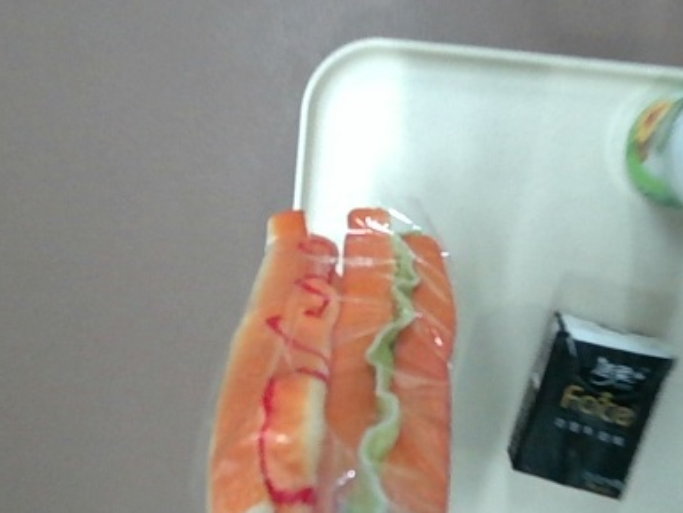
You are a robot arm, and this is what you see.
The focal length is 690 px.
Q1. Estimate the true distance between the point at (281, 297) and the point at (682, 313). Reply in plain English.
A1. Around 223 mm.

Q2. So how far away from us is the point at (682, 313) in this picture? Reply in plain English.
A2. 305 mm or so.

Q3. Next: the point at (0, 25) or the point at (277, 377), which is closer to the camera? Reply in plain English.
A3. The nearer one is the point at (277, 377).

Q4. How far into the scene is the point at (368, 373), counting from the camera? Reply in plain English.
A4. 138 mm or so.

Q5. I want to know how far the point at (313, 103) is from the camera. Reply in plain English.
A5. 308 mm from the camera.

